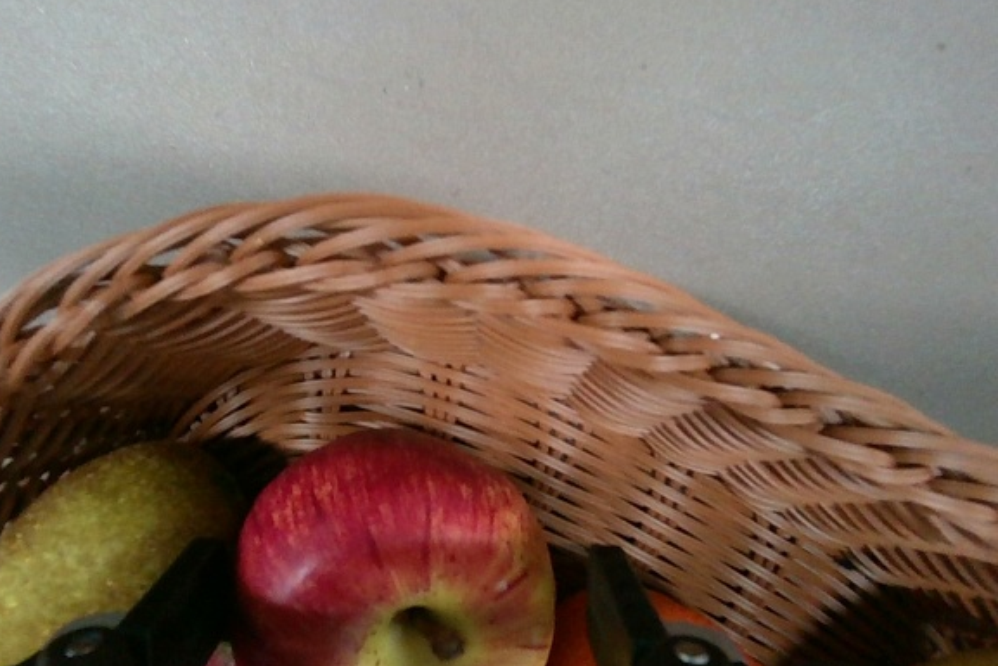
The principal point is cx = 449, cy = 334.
Question: Locate the apple relative to the gripper fingertips. Express the answer as x, y, z in centimetres on the camera axes x right, y up, z backward.
Answer: (0.0, 1.5, 3.8)

